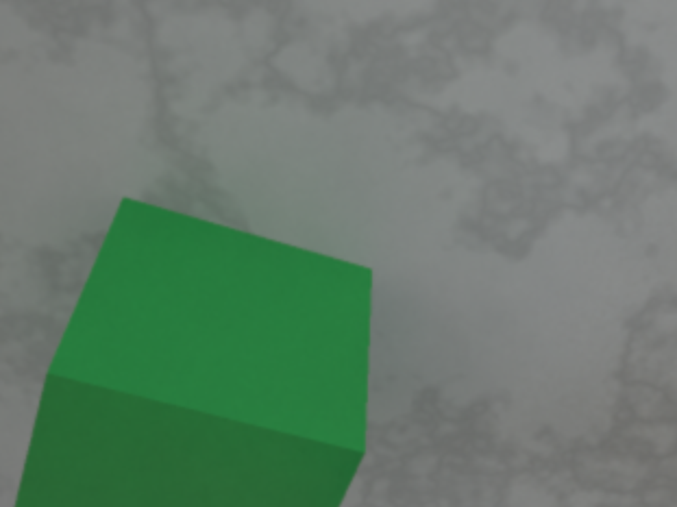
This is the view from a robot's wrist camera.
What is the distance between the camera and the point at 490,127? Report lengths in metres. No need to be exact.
0.11
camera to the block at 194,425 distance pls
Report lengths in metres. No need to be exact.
0.10
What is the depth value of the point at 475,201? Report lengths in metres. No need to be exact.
0.12
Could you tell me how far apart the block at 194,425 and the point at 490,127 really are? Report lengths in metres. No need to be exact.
0.04
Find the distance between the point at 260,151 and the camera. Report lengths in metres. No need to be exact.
0.11
